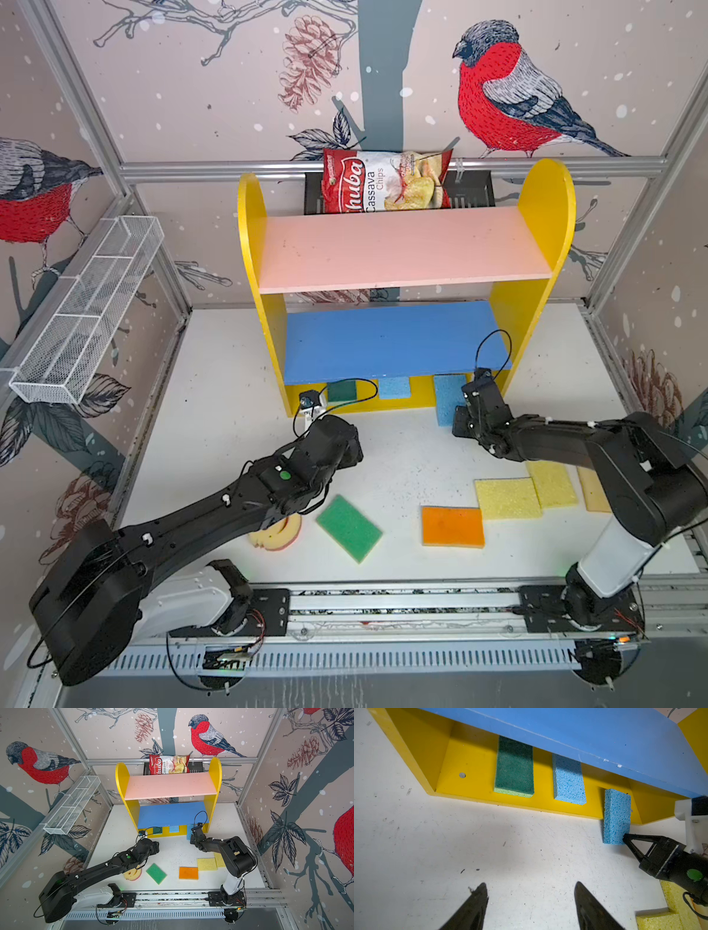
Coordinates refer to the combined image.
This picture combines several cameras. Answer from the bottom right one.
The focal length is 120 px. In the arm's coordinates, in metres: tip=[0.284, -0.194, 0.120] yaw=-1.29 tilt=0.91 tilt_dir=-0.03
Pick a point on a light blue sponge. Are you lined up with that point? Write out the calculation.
Light blue sponge: pixel (568, 781)
Going straight down, the gripper lands at: (502, 879)
Offset right in the image ≈ 0.128 m
Offset up in the image ≈ 0.183 m
Image right, in the arm's axes = (cos(yaw), sin(yaw)) = (cos(-1.29), sin(-1.29)) = (0.277, -0.961)
Image up, in the arm's axes = (-sin(yaw), cos(yaw)) = (0.961, 0.277)
Move = offset right * image right + offset up * image up = 0.128 * (0.277, -0.961) + 0.183 * (0.961, 0.277) = (0.211, -0.072) m
Target = tip + move = (0.284, -0.194) + (0.211, -0.072) = (0.495, -0.266) m
Distance to move = sqrt(0.211^2 + (-0.072)^2) = 0.223 m
Lined up (within 0.02 m)? 0.223 >= 0.02, so no
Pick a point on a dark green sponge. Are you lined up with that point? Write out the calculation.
Dark green sponge: pixel (515, 765)
Going straight down, the gripper lands at: (502, 879)
Offset right in the image ≈ 0.003 m
Offset up in the image ≈ 0.178 m
Image right, in the arm's axes = (cos(yaw), sin(yaw)) = (cos(-1.29), sin(-1.29)) = (0.277, -0.961)
Image up, in the arm's axes = (-sin(yaw), cos(yaw)) = (0.961, 0.277)
Move = offset right * image right + offset up * image up = 0.003 * (0.277, -0.961) + 0.178 * (0.961, 0.277) = (0.172, 0.046) m
Target = tip + move = (0.284, -0.194) + (0.172, 0.046) = (0.456, -0.148) m
Distance to move = sqrt(0.172^2 + 0.046^2) = 0.178 m
Lined up (within 0.02 m)? 0.178 >= 0.02, so no
